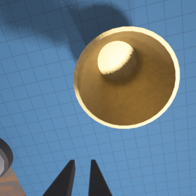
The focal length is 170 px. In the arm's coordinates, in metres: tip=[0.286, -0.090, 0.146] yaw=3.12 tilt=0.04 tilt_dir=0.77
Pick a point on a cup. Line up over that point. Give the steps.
Cup: at (126, 77)
Where the gripper would land: (94, 94)
Gap right in the image ≈ 0.043 m
Gap up in the image ≈ -0.001 m
Image right, in the arm's axes = (cos(yaw), sin(yaw)) = (cos(3.12), sin(3.12)) = (-1.000, 0.022)
Image up, in the arm's axes = (-sin(yaw), cos(yaw)) = (-0.022, -1.000)
Move = gap right · image right + gap up · image up = 0.043 · (-1.000, 0.022) + (-0.001) · (-0.022, -1.000) = (-0.043, 0.002) m
New position = tip + move = (0.286, -0.090) + (-0.043, 0.002) = (0.243, -0.088) m
Length of the move = √((-0.043)² + 0.002²) = 0.043 m
Already lined up (within 0.02 m)? 0.043 ≥ 0.02, so no
